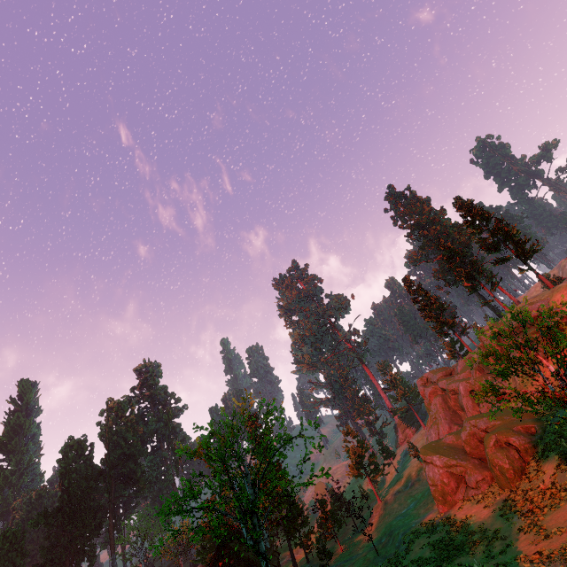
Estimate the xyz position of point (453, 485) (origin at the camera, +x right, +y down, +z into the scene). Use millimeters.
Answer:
(17149, 20462, 28656)

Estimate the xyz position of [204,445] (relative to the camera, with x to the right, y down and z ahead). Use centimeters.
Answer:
(-563, 1148, 2012)

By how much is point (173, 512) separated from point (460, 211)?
4738 centimetres

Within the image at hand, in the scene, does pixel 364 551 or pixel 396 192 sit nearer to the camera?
pixel 364 551

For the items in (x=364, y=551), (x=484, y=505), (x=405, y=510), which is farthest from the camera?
(x=405, y=510)

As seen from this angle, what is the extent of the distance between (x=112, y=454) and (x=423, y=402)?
7701 centimetres

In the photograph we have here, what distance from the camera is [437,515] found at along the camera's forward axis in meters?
28.7

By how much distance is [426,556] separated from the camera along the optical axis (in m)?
22.4

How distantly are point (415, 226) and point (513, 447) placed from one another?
165ft

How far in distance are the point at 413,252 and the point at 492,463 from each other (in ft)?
165

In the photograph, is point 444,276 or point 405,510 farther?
point 444,276

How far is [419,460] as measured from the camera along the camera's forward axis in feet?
156

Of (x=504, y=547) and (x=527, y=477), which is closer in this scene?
(x=504, y=547)

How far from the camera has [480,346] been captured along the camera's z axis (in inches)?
1447

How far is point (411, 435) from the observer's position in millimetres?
67938

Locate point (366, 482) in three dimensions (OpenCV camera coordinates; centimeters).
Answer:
(1912, 4591, 6544)

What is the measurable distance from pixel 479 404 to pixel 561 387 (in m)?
23.8

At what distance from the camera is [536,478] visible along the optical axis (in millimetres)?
21672

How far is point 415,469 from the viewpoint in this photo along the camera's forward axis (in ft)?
146

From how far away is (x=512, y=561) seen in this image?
53.0 ft

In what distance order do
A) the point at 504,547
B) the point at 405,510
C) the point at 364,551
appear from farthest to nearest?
the point at 405,510
the point at 364,551
the point at 504,547

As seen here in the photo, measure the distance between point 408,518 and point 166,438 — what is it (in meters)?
68.8

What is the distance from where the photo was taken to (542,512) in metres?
18.3
